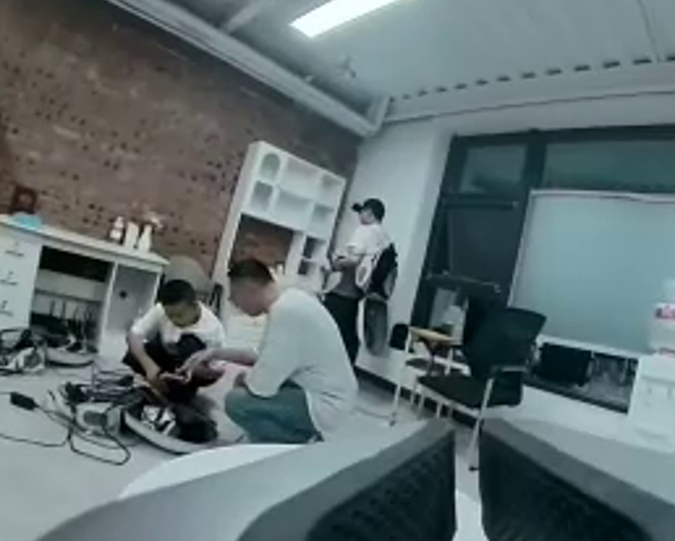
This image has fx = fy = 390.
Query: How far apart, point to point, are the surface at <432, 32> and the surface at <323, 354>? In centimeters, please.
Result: 242.7
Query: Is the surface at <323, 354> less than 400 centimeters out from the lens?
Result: Yes.
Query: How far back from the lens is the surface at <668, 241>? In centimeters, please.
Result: 207.3
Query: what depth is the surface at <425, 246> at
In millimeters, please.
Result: 3719
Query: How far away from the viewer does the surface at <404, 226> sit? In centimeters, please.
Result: 369.1
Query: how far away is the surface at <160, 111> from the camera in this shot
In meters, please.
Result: 3.179
